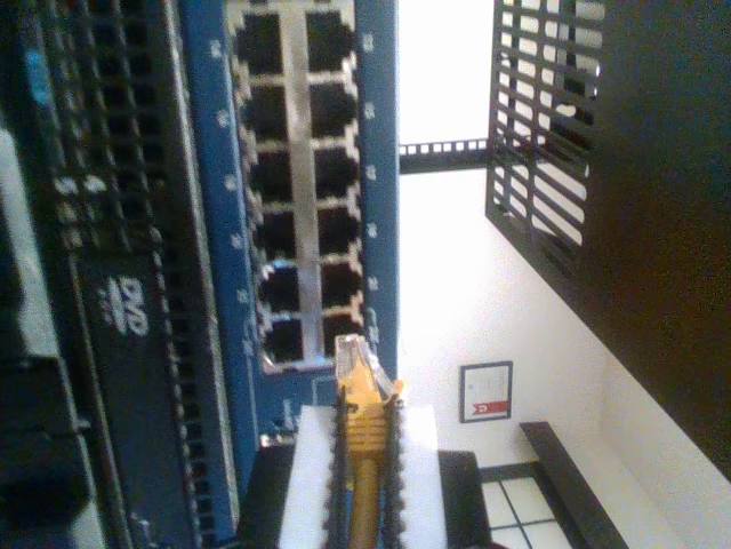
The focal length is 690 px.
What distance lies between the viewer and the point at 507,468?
3048mm

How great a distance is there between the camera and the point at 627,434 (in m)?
2.949

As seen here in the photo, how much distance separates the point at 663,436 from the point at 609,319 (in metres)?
2.571

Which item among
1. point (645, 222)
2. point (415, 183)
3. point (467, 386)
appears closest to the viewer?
point (645, 222)

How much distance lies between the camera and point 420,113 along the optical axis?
233.4 centimetres

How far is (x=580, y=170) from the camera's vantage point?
0.411 meters

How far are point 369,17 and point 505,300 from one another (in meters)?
2.701

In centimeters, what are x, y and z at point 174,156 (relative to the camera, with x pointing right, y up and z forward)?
(-4.0, 2.3, 14.0)

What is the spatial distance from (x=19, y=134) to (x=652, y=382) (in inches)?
12.28

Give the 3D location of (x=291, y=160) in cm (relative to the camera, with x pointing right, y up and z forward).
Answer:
(-1.8, 2.5, 15.4)

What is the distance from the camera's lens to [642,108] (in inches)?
13.16

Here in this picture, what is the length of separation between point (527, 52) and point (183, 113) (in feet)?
1.309

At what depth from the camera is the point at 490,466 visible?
3065 mm

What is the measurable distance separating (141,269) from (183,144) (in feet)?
0.094

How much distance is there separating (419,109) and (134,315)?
7.396 ft

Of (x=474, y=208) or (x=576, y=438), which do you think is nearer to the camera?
(x=474, y=208)

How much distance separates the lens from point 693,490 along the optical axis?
2531 mm

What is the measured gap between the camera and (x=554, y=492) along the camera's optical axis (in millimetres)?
2922

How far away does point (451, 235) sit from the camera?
2663mm

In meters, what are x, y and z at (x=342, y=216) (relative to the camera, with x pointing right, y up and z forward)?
(-0.007, 0.013, 0.162)

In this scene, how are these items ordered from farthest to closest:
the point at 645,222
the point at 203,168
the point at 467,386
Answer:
1. the point at 467,386
2. the point at 645,222
3. the point at 203,168

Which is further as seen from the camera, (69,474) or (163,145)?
(69,474)
